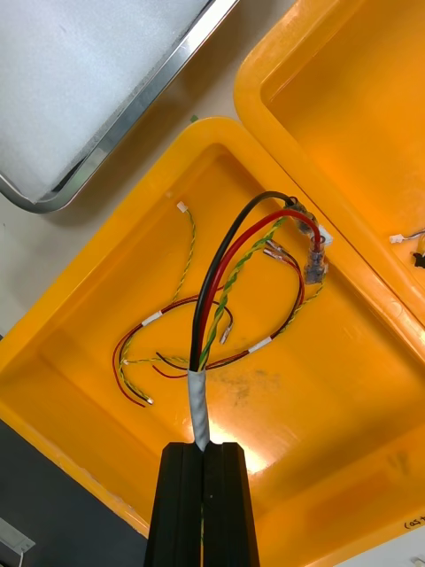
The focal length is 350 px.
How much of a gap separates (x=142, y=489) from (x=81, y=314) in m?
0.180

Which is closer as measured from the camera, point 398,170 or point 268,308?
point 398,170

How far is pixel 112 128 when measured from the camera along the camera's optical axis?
0.240 m

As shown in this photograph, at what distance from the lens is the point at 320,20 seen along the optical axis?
177mm

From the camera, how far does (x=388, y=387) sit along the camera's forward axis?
0.312 m

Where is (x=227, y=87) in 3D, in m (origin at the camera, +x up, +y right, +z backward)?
(0.142, 0.017, -0.251)

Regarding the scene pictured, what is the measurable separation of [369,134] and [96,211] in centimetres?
21.9

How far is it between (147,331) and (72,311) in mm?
74

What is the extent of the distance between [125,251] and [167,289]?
1.92 inches

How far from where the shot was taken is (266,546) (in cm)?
34.9

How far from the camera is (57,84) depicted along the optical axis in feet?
0.850

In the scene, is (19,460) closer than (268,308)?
No

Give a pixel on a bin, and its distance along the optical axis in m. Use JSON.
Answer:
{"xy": [355, 425], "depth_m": 0.330}

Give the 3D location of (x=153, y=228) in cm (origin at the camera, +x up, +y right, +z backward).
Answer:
(4.6, -4.3, -29.1)

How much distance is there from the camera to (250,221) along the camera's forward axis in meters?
0.278

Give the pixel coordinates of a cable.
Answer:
[222, 292]

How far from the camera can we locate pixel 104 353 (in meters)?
0.339

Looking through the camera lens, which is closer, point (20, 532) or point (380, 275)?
point (380, 275)

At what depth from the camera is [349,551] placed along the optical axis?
29.2 cm
